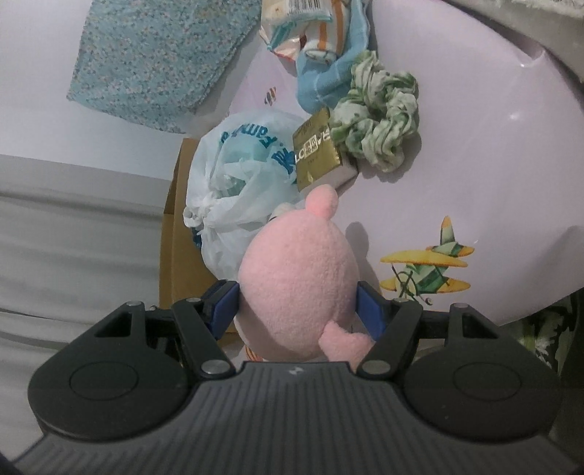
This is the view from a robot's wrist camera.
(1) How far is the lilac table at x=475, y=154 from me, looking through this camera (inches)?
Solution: 5.5 inches
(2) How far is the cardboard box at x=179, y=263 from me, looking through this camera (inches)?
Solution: 15.2 inches
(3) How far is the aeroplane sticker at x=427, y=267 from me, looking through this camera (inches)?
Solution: 6.5 inches
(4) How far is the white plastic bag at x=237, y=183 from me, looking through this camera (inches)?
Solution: 11.2 inches
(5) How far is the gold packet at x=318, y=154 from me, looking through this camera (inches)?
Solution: 9.8 inches
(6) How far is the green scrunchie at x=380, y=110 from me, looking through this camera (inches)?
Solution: 7.6 inches
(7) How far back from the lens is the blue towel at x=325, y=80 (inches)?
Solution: 9.3 inches
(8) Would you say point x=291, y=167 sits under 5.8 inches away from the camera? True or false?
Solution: false
